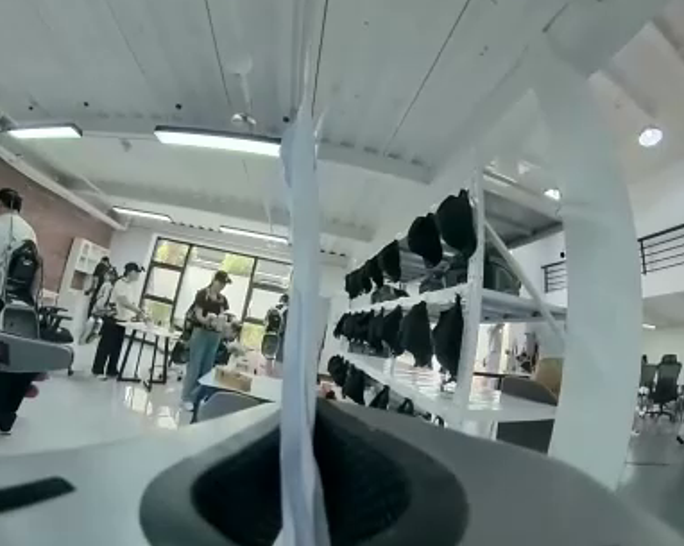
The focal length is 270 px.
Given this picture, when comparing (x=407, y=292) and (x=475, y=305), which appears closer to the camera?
(x=475, y=305)

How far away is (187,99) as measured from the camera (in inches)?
72.53

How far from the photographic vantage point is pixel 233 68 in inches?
50.68

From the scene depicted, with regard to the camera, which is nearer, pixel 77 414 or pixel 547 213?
pixel 547 213

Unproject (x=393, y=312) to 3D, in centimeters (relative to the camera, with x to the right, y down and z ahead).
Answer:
(26.7, 20.5, 139.4)

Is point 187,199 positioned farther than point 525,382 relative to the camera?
Yes

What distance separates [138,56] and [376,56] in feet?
5.789

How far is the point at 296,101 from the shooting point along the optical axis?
6.178 feet

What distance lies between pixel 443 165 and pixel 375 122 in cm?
69.9

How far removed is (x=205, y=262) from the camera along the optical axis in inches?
168.18

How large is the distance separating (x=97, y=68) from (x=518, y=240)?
10.995 feet

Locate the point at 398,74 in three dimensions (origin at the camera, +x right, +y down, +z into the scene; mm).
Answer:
(404, -1314, 1549)

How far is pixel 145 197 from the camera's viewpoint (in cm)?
354.5

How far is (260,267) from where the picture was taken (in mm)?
4463

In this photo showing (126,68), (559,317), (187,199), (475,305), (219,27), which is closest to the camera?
(475,305)

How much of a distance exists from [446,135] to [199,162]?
271.1 centimetres

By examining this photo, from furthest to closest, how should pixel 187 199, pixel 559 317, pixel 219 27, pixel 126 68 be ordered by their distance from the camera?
pixel 187 199 → pixel 126 68 → pixel 219 27 → pixel 559 317

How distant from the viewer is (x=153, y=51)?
1328 millimetres

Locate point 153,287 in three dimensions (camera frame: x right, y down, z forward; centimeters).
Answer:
(-327.7, 26.4, 402.2)

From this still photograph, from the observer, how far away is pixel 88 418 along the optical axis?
4.973 feet

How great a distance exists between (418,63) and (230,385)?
2.539m

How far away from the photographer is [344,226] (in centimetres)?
421.8

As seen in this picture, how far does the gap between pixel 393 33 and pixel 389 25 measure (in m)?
0.050
